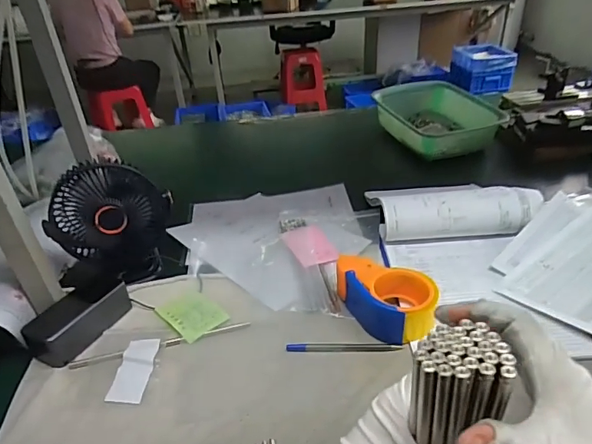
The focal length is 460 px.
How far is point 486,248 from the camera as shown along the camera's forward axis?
0.69 meters

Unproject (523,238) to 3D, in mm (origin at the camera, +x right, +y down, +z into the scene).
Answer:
(349, 28, 695)

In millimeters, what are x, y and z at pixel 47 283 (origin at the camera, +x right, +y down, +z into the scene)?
(-325, 84, 600)

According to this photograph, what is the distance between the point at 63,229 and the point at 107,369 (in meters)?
0.23

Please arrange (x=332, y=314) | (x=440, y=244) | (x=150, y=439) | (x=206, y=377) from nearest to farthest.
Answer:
(x=150, y=439), (x=206, y=377), (x=332, y=314), (x=440, y=244)

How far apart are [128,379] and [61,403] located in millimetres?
75

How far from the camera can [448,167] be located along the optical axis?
1.09m

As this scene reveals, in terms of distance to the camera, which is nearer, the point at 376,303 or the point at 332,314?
the point at 376,303

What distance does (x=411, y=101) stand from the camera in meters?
1.25

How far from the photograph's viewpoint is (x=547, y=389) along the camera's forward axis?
223 mm

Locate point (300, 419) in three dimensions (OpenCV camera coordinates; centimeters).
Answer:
(0.5, 21.3, 46.9)

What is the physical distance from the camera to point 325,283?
66.1cm

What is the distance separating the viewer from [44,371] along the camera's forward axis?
55.4 centimetres

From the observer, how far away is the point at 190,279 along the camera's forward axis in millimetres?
687

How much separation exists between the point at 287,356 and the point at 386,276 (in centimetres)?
16.2

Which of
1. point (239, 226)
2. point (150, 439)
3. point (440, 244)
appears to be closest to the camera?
point (150, 439)

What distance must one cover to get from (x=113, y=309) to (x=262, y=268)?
218 millimetres

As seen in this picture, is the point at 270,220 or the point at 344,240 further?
the point at 270,220

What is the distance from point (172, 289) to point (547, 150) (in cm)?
86.7

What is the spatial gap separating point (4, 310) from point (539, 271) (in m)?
0.72

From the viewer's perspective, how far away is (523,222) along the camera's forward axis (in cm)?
71.5

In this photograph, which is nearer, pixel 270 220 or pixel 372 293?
pixel 372 293

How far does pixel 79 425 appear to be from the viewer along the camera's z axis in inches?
18.73
